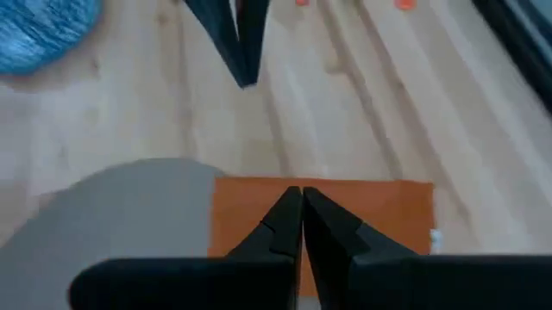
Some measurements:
Q: Which has the larger depth value, pixel (297,146) or pixel (376,23)?
A: pixel (376,23)
Q: quick q: pixel (220,93) farther from cam than pixel (483,185)?
A: yes
Q: How far away does pixel (84,58) sit from the point where this was shot in metres? Leave out the unit.
A: 0.413
Q: Is pixel (56,127) less than 0.17 m from the camera?
A: no
Q: What is the distance between the camera and pixel (34,34) in metres? Leave out the unit.
A: 0.426
Q: How far is pixel (84,58) to pixel (483,185) in metres? Leave out the unit.
A: 0.550
Q: Please determine how far apart pixel (376,23) and pixel (220,93) are. [metres] Leave out the unit.
A: 0.238
Q: Judging from the image, how far is pixel (56,127) from pixel (34,34) in metres? Leave out the unit.
A: 0.175
